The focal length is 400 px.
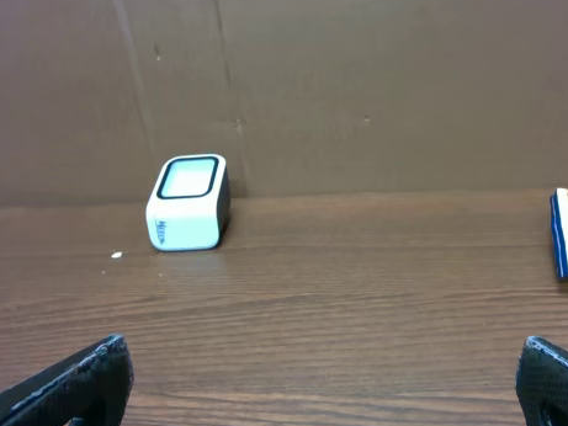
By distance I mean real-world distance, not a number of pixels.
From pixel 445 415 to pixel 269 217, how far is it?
0.369 metres

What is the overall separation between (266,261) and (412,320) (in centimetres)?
18.7

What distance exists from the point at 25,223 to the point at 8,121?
0.168 metres

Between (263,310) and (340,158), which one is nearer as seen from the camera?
(263,310)

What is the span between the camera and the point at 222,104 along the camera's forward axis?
0.608 meters

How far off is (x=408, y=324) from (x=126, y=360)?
301mm

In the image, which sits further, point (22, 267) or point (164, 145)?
point (164, 145)

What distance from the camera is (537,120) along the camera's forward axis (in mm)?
542

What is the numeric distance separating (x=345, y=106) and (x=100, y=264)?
39.1 cm

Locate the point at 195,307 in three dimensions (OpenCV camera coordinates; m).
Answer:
(-0.089, 0.096, 0.416)

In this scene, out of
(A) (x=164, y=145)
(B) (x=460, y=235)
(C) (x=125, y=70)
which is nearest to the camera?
(B) (x=460, y=235)

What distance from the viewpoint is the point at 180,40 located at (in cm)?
57.8

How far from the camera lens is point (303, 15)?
0.538m

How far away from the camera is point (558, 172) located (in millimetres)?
568

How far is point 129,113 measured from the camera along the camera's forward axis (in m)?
0.639

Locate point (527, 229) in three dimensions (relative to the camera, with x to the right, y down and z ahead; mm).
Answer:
(306, 21, 472)

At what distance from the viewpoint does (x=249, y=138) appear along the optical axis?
625 millimetres

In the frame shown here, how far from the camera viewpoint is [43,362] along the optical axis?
14.58 inches

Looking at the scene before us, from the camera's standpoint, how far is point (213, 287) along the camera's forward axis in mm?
443

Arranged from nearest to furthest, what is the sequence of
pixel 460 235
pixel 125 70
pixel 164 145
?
pixel 460 235
pixel 125 70
pixel 164 145

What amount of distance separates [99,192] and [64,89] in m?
0.171

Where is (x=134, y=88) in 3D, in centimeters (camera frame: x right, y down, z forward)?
(-22.2, -18.8, 62.0)

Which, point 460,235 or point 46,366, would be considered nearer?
point 46,366
